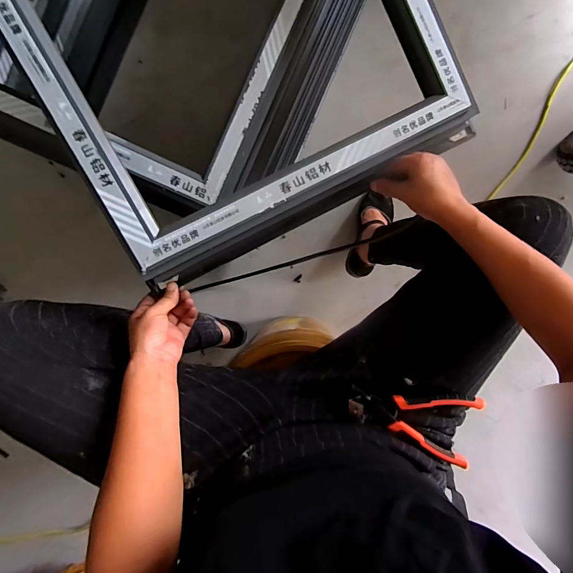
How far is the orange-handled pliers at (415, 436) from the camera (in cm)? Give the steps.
Opposite edges: (349, 400), (467, 468)
Physical span across the view ≈ 17.6 cm
Apparent span = sqrt((467 - 349)^2 + (468 - 400)^2) = 136 px
Focal length ≈ 340 px
Depth = focal length * physical span / apparent span = 340 * 17.6 / 136 = 44.0 cm
